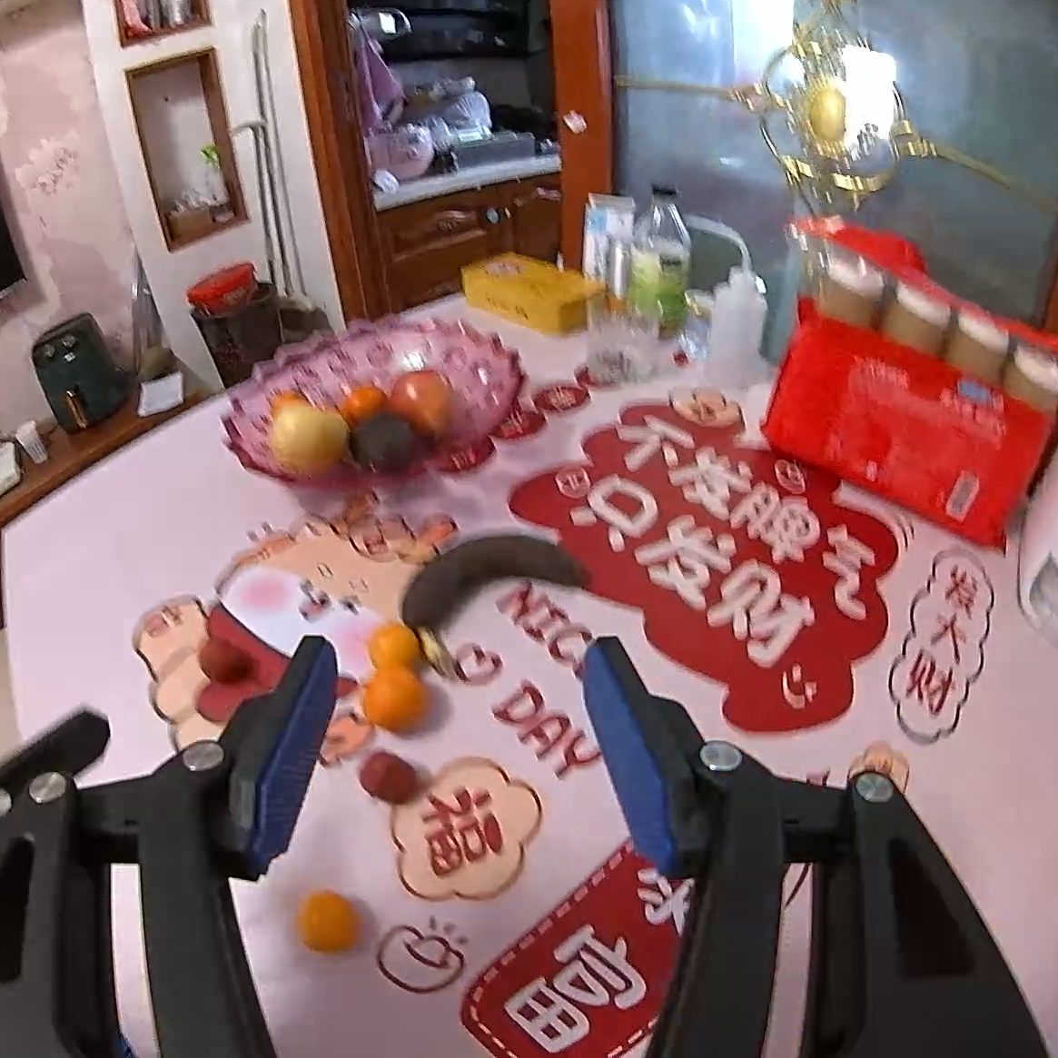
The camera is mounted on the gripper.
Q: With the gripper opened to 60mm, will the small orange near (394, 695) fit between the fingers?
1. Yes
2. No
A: 1
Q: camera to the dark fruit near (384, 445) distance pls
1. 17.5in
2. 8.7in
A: 1
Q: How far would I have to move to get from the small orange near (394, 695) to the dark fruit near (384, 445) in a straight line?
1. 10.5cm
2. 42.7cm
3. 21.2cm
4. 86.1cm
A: 3
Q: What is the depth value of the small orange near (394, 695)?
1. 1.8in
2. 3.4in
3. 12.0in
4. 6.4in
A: 3
